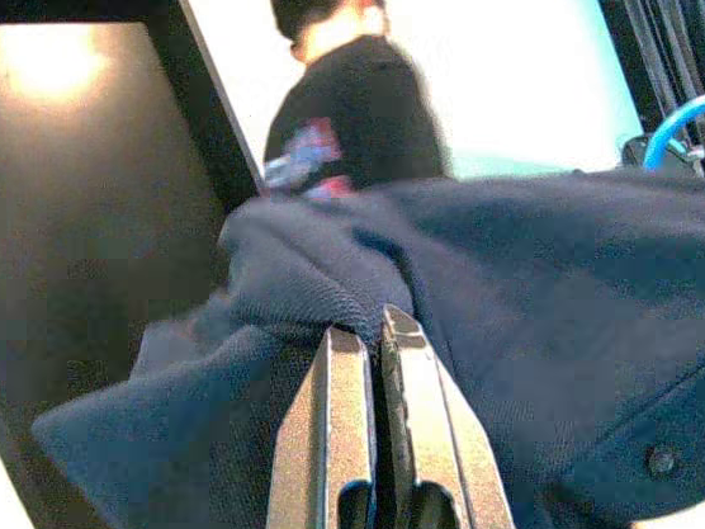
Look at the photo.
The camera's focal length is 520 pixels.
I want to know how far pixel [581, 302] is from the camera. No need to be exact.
5 inches.
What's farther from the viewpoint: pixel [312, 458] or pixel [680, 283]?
Pixel [680, 283].
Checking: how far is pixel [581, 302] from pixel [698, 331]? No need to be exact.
1 inch.
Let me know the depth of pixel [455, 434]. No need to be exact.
3 inches.
